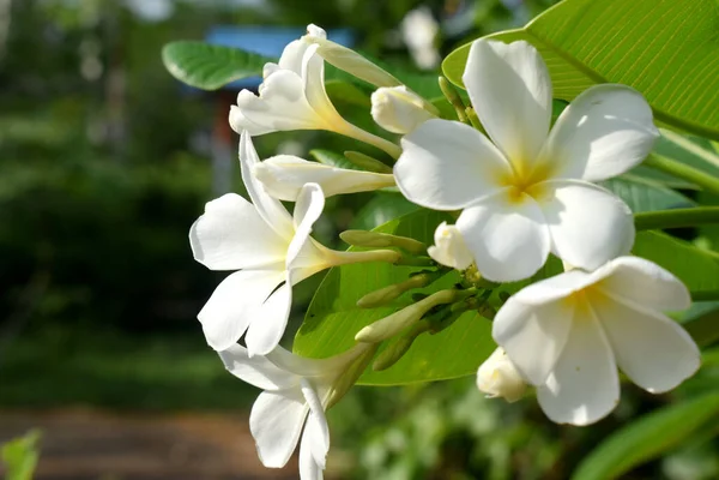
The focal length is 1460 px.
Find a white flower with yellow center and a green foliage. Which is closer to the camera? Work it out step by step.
White flower with yellow center: at (529, 165), depth ≈ 43.1 cm
Green foliage: at (210, 64), depth ≈ 67.9 cm
Comparison: 43.1 < 67.9
Answer: white flower with yellow center
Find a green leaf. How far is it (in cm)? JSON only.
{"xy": [349, 318], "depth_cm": 50.7}
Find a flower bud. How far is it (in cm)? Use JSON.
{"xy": [398, 109], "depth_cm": 44.1}
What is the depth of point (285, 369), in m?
0.469
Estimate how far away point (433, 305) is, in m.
0.462
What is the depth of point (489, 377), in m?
0.437
